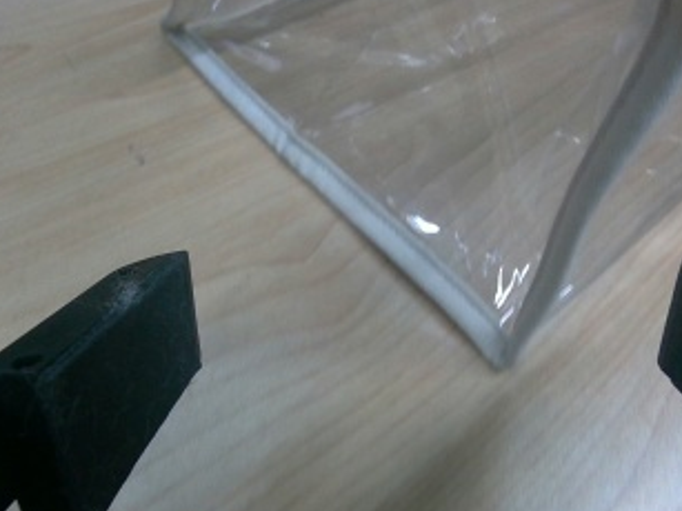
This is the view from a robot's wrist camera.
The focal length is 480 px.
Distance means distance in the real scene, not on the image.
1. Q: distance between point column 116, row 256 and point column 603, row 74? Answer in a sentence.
From point column 116, row 256 to point column 603, row 74 it is 21.6 centimeters.
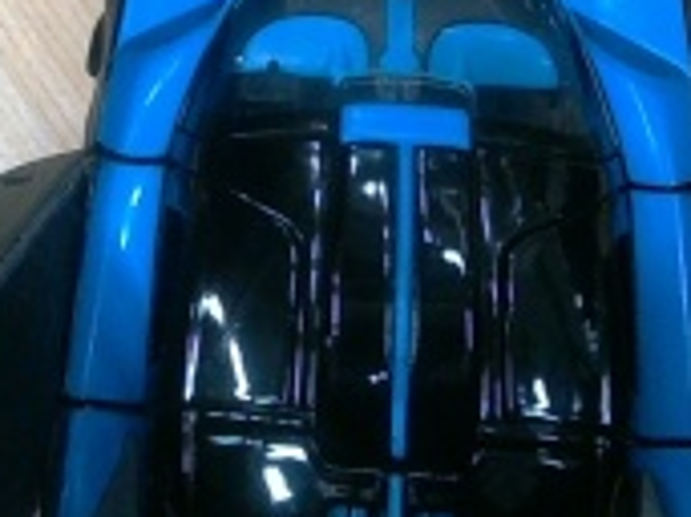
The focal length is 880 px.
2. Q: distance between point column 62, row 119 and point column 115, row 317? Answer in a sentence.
From point column 62, row 119 to point column 115, row 317 it is 4.9 centimeters.
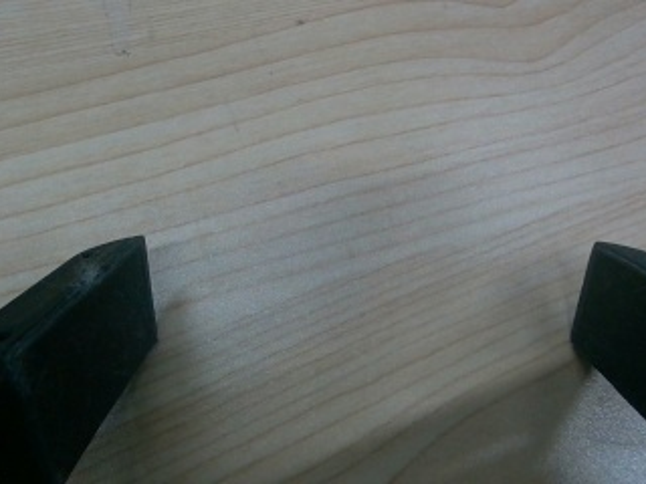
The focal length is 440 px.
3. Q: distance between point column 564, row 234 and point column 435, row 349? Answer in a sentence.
From point column 564, row 234 to point column 435, row 349 it is 4.7 centimeters.
